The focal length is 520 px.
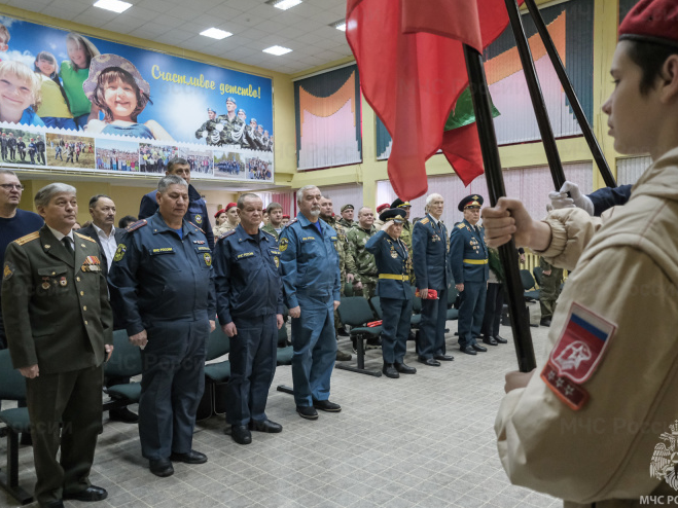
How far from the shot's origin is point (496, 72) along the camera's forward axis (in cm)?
983

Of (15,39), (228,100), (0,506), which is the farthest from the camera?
(228,100)

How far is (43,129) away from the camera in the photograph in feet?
30.9

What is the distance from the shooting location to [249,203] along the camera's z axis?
3.79m

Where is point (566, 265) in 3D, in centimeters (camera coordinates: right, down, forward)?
(52, 3, 119)

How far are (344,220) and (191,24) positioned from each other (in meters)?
5.83

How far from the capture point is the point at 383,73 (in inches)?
62.7

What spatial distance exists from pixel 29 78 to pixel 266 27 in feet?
15.3

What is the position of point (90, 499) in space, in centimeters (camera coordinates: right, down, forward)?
(-133, 132, 278)

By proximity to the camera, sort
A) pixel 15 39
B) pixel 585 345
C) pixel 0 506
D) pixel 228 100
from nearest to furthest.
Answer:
pixel 585 345
pixel 0 506
pixel 15 39
pixel 228 100

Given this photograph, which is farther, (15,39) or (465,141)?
(15,39)

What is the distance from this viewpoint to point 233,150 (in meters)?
12.4

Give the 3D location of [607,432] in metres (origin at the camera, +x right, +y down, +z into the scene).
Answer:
(0.30, 0.20, 0.58)

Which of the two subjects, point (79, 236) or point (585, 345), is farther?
point (79, 236)

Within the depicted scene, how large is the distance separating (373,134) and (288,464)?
10.0 m

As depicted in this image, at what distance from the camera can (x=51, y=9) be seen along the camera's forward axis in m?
9.61

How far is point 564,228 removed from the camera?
3.87 feet

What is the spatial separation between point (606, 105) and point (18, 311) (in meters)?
2.75

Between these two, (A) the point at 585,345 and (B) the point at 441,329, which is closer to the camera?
(A) the point at 585,345

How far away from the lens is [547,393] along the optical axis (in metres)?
0.61

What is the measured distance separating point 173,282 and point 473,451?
7.16 ft

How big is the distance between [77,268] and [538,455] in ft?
9.05

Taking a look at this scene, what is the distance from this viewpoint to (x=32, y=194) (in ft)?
34.5
